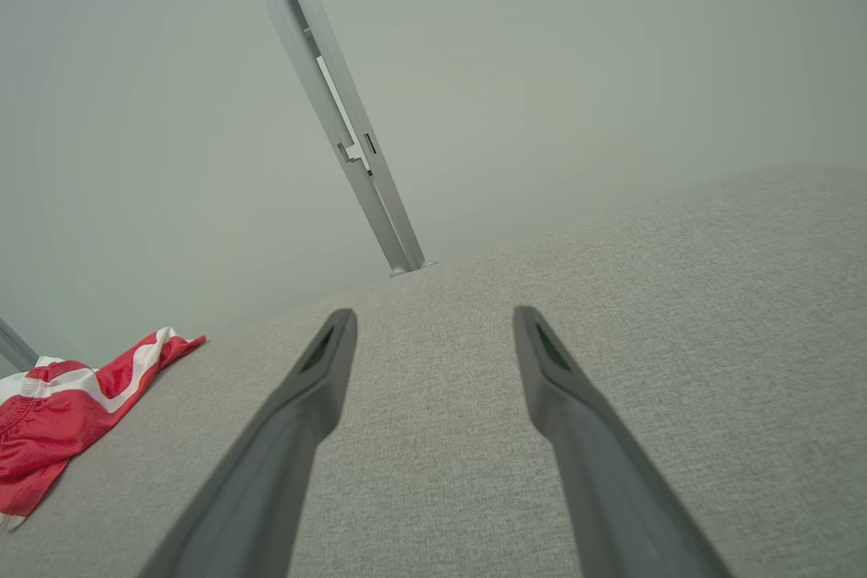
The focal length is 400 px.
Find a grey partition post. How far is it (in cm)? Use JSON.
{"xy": [390, 234], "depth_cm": 78.5}
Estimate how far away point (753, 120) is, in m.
0.64
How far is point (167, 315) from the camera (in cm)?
91.4
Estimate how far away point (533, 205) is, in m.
0.73
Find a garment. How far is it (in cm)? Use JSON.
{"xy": [54, 406], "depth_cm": 40.5}
